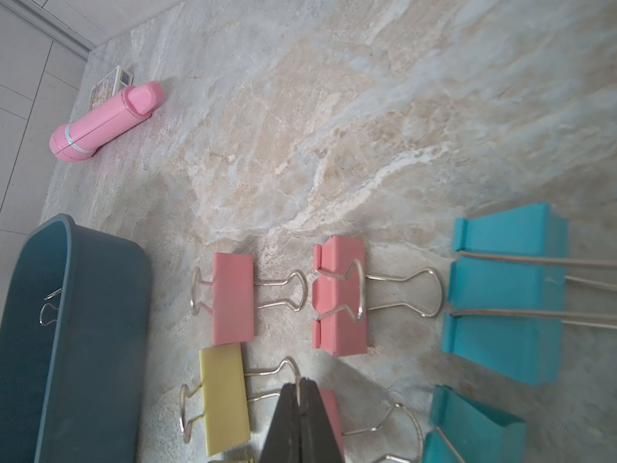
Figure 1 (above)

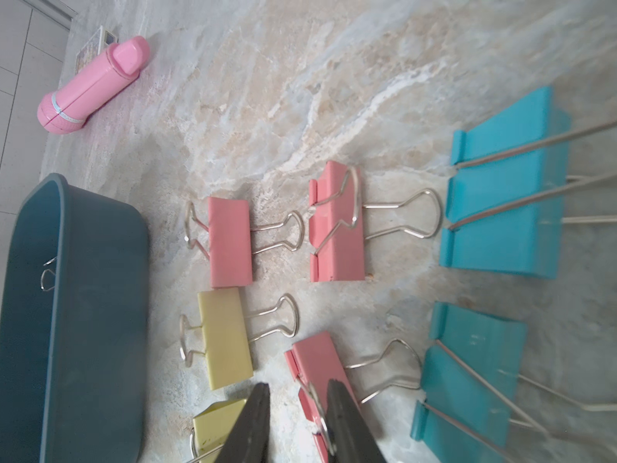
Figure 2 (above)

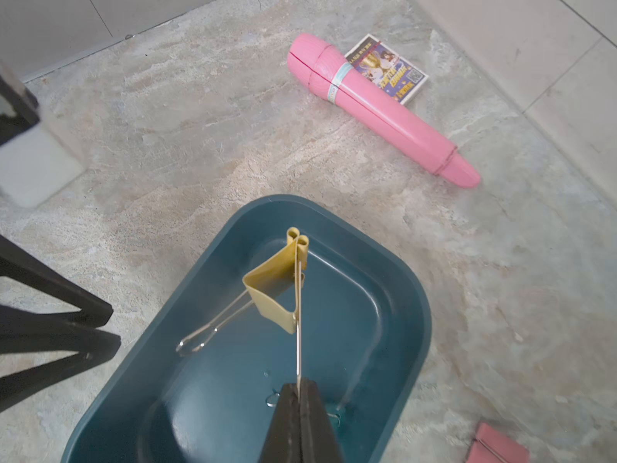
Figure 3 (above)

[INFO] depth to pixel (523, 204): 28.4 centimeters
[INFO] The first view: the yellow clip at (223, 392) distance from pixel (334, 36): 21.6 centimeters
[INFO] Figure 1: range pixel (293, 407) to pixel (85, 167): 48.2 centimeters
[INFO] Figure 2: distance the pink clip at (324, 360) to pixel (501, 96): 12.4 centimeters
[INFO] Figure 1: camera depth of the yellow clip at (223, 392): 14.1 centimeters
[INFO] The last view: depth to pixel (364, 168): 28.9 centimeters
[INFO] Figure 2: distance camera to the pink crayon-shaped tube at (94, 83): 28.6 centimeters
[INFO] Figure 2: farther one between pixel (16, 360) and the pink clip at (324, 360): pixel (16, 360)
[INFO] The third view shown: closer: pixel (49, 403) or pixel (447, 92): pixel (49, 403)
